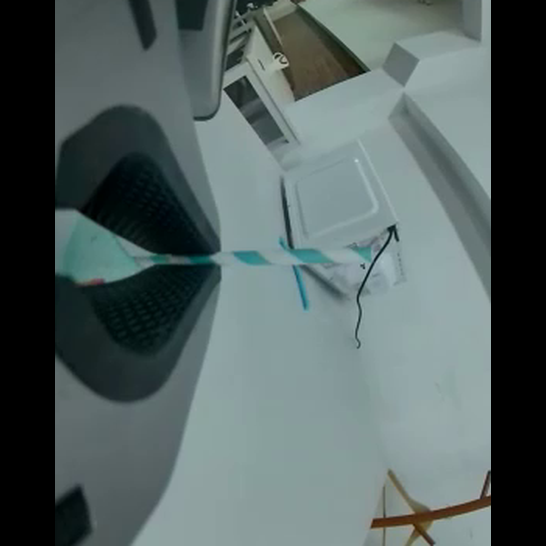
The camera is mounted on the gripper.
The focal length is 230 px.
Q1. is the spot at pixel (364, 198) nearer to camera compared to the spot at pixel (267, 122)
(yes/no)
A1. Yes.

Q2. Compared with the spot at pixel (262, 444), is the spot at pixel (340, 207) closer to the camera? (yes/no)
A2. No.

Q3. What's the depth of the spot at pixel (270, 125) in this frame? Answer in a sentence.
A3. The depth of the spot at pixel (270, 125) is 159.3 cm.

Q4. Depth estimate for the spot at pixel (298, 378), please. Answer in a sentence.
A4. The distance between the camera and the spot at pixel (298, 378) comes out to 39.5 cm.

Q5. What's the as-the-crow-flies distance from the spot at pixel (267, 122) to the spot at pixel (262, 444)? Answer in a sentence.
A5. Measured in 3D, the distance from the spot at pixel (267, 122) to the spot at pixel (262, 444) is 192.6 cm.

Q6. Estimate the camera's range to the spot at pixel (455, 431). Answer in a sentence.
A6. The distance between the camera and the spot at pixel (455, 431) comes out to 62.2 cm.

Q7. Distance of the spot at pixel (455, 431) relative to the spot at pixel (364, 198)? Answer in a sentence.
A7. Measured in 3D, the distance from the spot at pixel (364, 198) to the spot at pixel (455, 431) is 92.4 cm.

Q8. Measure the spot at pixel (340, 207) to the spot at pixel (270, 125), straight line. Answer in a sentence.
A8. distance from the spot at pixel (340, 207) to the spot at pixel (270, 125) is roughly 146.6 cm

